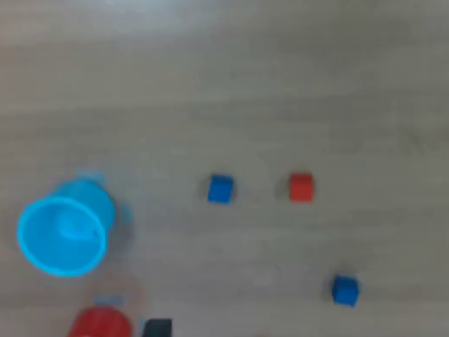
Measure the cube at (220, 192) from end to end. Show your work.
True size ≈ 3.4 cm
Edges: (219, 203), (222, 175)
Size in the image = sqrt((222 - 219)^2 + (203 - 175)^2) = 28 px
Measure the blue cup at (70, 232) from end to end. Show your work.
True size ≈ 9.7 cm
Edges: (48, 196), (93, 268)
Size in the image = sqrt((93 - 48)^2 + (268 - 196)^2) = 85 px
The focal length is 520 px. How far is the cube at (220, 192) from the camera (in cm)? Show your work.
Distance = focal length * true size / size in the image = 520 * 3.4 / 28 = 63.1 cm
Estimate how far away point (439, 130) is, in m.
0.59
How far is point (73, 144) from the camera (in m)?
0.62
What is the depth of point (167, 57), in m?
0.58
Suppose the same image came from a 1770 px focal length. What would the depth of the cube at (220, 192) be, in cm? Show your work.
Distance = focal length * true size / size in the image = 1770 * 3.4 / 28 = 214.9 cm
